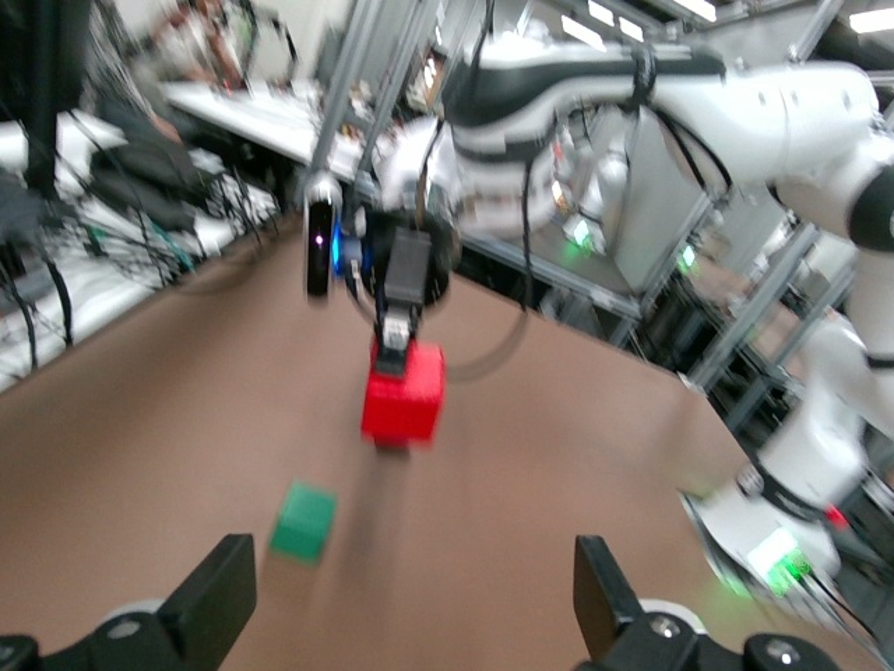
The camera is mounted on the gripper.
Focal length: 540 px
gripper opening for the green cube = 49mm
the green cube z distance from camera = 535mm
